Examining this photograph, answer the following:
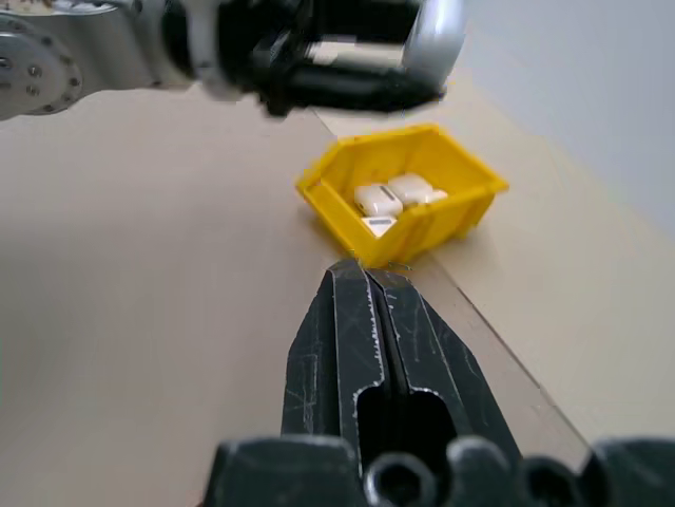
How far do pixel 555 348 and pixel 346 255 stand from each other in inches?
8.28

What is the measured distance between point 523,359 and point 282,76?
31.0 centimetres

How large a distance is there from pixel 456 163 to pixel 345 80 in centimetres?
29.4

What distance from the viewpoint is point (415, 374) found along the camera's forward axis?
0.061m

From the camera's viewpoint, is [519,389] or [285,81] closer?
[285,81]

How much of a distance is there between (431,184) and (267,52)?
315 mm

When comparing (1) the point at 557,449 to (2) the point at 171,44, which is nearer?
(2) the point at 171,44

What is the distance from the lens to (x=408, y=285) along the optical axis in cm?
7.8

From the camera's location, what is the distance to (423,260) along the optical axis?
415 millimetres

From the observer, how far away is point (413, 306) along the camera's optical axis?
7.2cm

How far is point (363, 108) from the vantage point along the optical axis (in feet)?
0.628

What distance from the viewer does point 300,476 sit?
0.045m

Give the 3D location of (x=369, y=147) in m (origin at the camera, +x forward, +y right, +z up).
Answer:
(0.417, 0.038, 0.105)

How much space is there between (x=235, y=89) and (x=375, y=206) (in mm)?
231

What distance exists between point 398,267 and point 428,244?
0.125 feet

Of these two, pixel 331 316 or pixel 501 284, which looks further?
pixel 501 284

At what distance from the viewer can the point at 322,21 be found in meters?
0.214

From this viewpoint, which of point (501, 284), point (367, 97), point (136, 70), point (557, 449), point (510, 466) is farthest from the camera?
point (501, 284)

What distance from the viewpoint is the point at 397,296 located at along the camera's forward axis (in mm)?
75

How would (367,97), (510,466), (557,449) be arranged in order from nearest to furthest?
1. (510,466)
2. (367,97)
3. (557,449)

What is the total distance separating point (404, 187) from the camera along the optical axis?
1.517 feet

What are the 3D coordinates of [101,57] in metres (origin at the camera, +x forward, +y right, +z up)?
(0.224, -0.125, 0.105)

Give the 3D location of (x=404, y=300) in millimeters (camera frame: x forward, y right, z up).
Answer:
(73, 13, -9)
